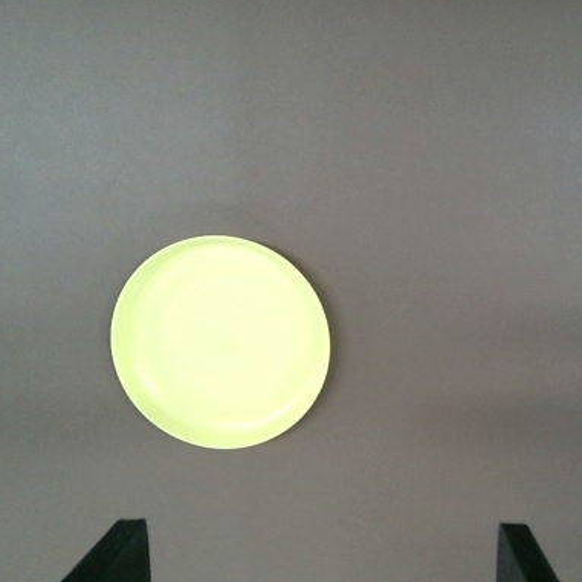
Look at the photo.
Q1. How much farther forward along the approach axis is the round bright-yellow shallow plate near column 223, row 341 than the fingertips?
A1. roughly 35 cm

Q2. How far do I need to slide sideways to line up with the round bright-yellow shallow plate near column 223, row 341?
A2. left: 11 cm

